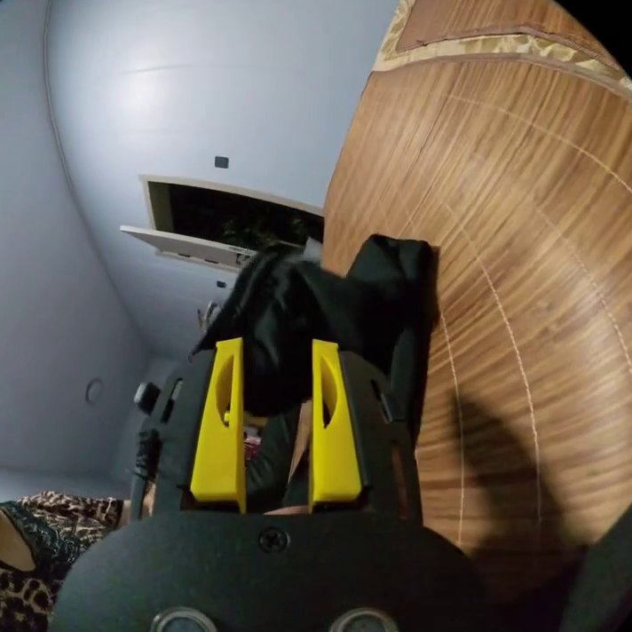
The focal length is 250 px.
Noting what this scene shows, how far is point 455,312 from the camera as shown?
0.23 metres

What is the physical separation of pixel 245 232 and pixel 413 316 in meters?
3.42

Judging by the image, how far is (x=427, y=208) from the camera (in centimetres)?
32.3

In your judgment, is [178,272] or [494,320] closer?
[494,320]

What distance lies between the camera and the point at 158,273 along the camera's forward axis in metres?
3.01

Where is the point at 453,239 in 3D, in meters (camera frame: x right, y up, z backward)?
(0.153, 0.088, -0.255)

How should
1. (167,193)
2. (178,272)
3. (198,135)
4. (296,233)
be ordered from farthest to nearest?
(296,233) → (178,272) → (167,193) → (198,135)

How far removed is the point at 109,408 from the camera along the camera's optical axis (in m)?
3.68

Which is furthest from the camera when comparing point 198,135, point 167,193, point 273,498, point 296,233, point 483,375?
point 296,233

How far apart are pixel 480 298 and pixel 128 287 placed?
14.544 feet

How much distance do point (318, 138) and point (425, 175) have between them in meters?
1.71

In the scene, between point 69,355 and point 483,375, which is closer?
point 483,375

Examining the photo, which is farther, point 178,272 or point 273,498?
point 178,272

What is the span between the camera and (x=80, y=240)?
2349 mm

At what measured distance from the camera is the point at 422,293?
0.958ft

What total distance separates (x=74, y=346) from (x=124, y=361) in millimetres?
1613

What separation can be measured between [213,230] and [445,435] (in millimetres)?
3456

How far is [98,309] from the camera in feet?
10.18

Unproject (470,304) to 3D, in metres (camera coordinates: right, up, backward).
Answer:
(0.141, 0.014, -0.208)

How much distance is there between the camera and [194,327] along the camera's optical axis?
4.01 meters

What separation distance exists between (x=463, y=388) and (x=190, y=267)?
3.27 m

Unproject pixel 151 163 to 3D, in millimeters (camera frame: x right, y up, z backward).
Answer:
(-1419, 1458, -1765)

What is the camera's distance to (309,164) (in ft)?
5.97
